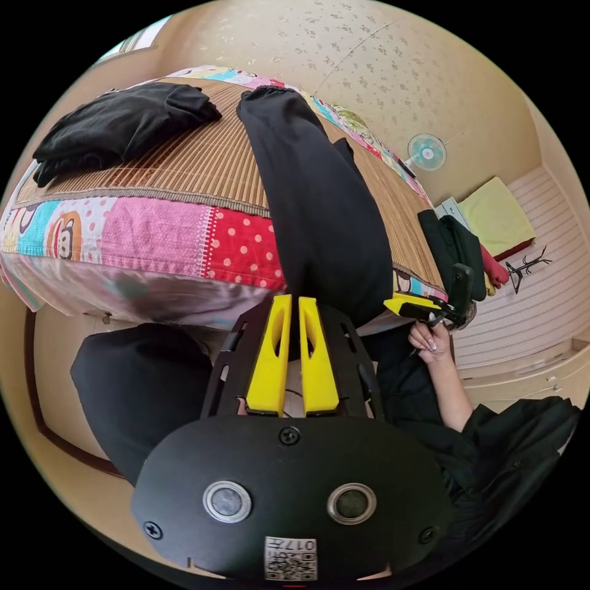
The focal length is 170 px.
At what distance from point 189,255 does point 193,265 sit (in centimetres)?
1.5

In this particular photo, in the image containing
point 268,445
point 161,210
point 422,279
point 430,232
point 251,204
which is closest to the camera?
point 268,445

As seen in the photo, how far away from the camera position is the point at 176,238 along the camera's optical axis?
0.669 feet

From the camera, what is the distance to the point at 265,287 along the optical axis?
29.1cm

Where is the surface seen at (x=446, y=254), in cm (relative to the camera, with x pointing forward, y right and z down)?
(74.4, 83.7, -26.5)

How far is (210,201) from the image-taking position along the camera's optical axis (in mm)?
227

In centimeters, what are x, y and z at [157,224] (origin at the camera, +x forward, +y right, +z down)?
(18.7, -20.6, -11.2)

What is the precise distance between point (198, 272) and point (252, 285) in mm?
91

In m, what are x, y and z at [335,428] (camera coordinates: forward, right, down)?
(0.048, 0.013, 0.043)

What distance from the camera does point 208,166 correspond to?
0.811 ft

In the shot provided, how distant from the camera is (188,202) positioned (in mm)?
213

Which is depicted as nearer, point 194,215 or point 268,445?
point 268,445

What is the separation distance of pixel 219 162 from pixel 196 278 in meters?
0.25

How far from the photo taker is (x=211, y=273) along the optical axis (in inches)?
9.73

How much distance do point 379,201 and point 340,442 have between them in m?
0.80

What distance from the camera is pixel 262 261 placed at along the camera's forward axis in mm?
272

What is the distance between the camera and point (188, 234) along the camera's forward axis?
0.21m

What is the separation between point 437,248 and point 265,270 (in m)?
1.02

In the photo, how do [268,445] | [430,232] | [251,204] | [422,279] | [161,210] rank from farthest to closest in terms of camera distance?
[430,232] > [422,279] > [251,204] > [161,210] > [268,445]

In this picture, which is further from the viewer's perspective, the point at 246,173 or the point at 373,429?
the point at 246,173

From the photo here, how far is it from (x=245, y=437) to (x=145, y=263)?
0.901 ft

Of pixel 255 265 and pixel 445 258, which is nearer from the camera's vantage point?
pixel 255 265

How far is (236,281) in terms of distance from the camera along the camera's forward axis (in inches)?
10.54
